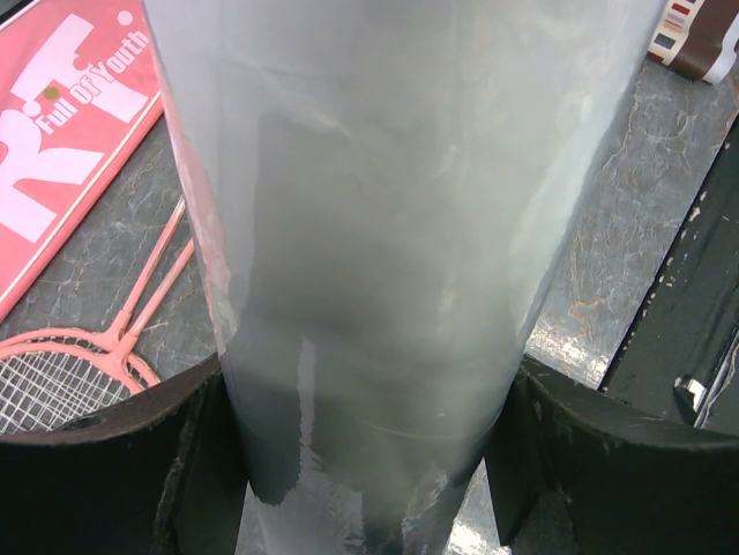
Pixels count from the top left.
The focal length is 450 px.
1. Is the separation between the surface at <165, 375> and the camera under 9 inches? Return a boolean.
false
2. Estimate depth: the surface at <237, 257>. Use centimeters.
Its depth is about 6.9 centimeters.
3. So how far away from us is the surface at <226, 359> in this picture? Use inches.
3.5 inches.
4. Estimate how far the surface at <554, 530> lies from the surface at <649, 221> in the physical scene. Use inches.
12.6 inches or so.
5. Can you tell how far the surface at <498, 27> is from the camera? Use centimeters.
Looks like 4.9 centimeters.
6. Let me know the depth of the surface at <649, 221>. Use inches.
About 13.3 inches from the camera.
